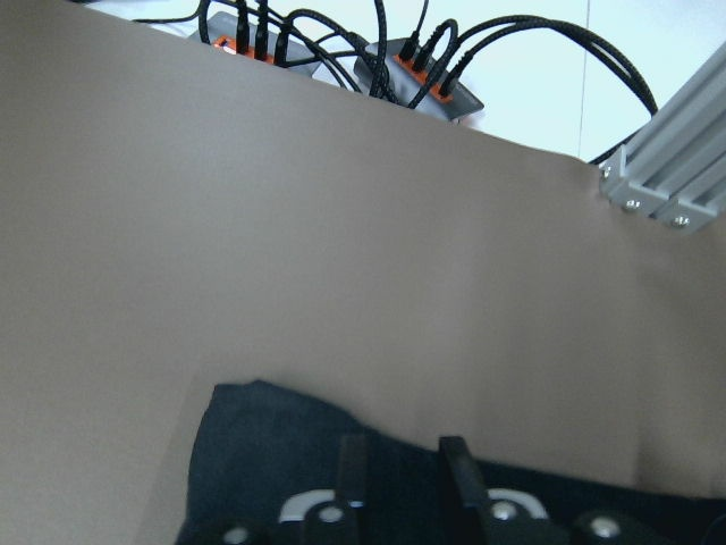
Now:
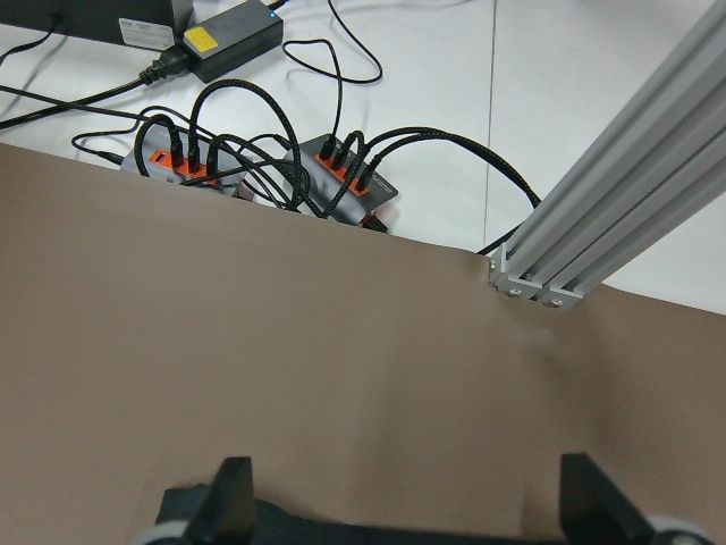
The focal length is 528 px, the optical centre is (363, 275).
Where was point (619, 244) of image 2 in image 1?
out of view
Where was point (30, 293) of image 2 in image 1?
[75, 157]
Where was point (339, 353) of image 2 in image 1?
[423, 256]
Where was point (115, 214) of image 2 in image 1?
[174, 83]
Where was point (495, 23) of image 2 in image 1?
out of view
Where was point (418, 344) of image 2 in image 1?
[515, 255]
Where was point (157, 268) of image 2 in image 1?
[218, 144]
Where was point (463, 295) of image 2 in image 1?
[569, 206]
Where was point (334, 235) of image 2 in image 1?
[420, 127]
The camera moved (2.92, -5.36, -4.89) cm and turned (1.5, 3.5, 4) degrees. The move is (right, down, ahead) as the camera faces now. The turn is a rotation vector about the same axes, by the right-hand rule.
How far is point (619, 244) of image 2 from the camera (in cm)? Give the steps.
In image 1: out of view, so can't triangulate
Depth by eye ≈ 30.7 cm
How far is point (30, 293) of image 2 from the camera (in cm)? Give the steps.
In image 1: (75, 157)
Lens distortion: small
Without the rotation = (75, 157) rotated by (-1.5, -3.5, -4) degrees = (26, 189)
Disparity in y = 189 − 293 = -104 px
Pixels from centre = 189 − 275 = -86 px
Depth = (focal length × move down − pixels from centre × move ahead) / disparity = (528 × (-5.36) − (-86) × (-4.89)) / (-104) = (-2830.08 − 420.54) / (-104) = -3250.62 / (-104) = 31.3 cm
